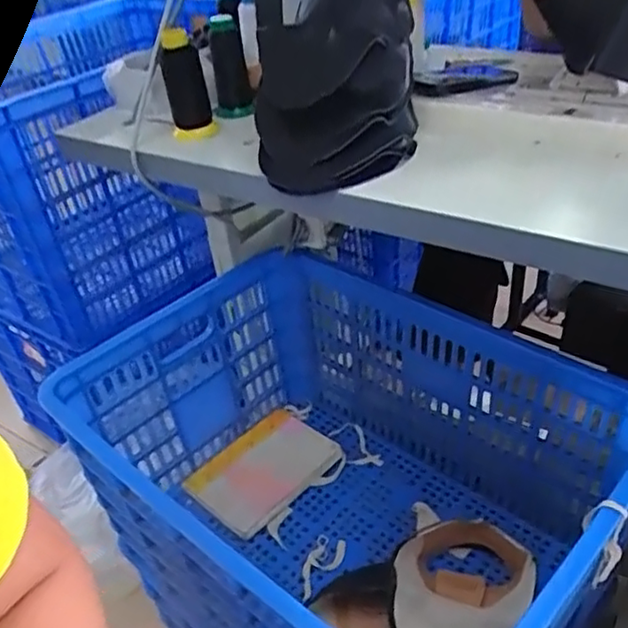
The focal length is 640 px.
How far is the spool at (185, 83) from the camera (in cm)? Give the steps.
Edges: (174, 27), (197, 138)
True size: about 15.1 cm
Size in pixels = sqrt((197 - 174)^2 + (138 - 27)^2) = 113 px
Distance from the camera = focal length * true size / size in pixels = 640 * 15.1 / 113 = 85.5 cm
